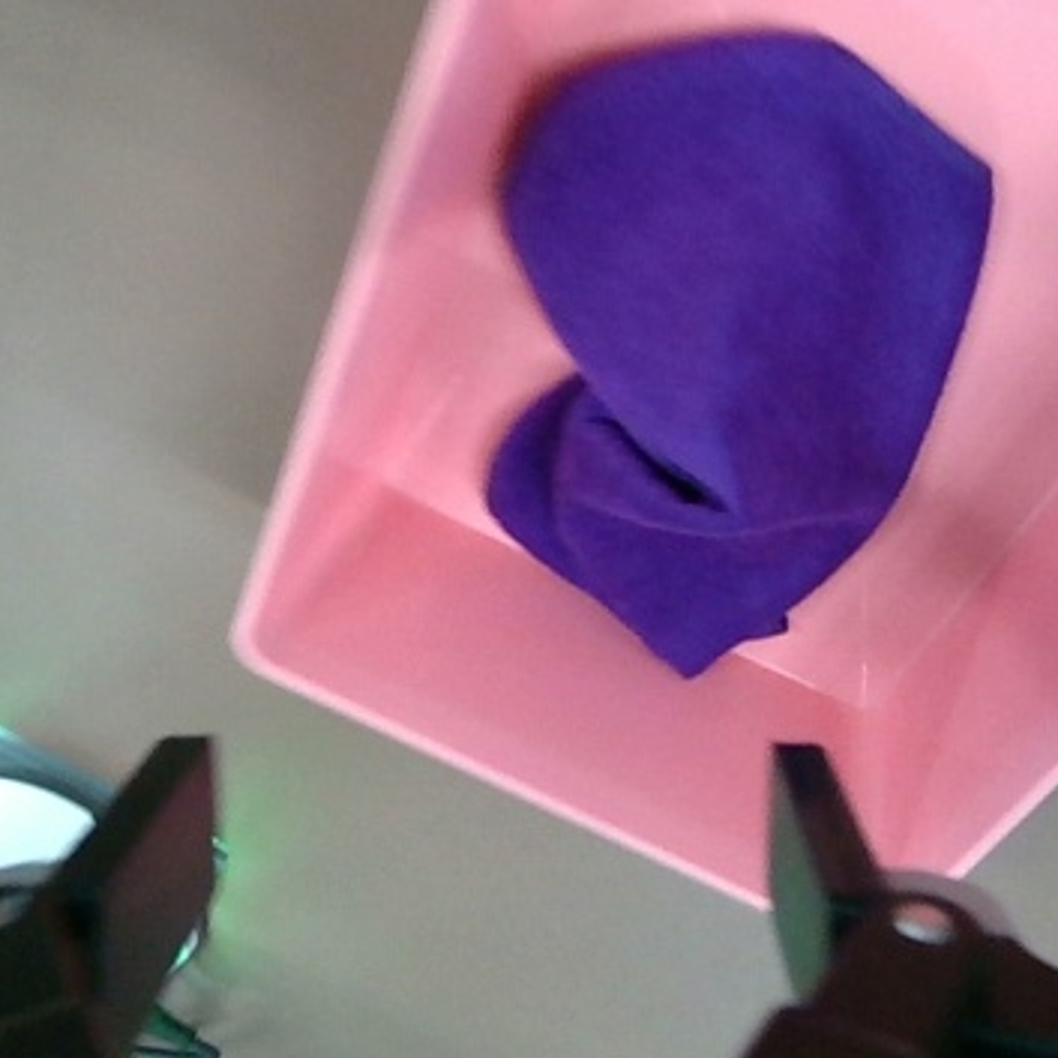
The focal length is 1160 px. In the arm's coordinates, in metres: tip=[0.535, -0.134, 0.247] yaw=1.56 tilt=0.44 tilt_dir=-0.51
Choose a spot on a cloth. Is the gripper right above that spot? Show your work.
Cloth: pixel (747, 238)
Going straight down, the gripper lands at: (696, 215)
Error right in the image: about 0.016 m
Error up in the image: about -0.005 m
Image right, in the arm's axes = (cos(yaw), sin(yaw)) = (cos(1.56), sin(1.56)) = (0.011, 1.000)
Image up, in the arm's axes = (-sin(yaw), cos(yaw)) = (-1.000, 0.011)
Move = error right * image right + error up * image up = 0.016 * (0.011, 1.000) + (-0.005) * (-1.000, 0.011) = (0.005, 0.016) m
Goal = tip + move = (0.535, -0.134) + (0.005, 0.016) = (0.540, -0.118) m
Distance to move = sqrt(0.005^2 + 0.016^2) = 0.017 m
Lined up (within 0.02 m)? 0.017 < 0.02, so yes
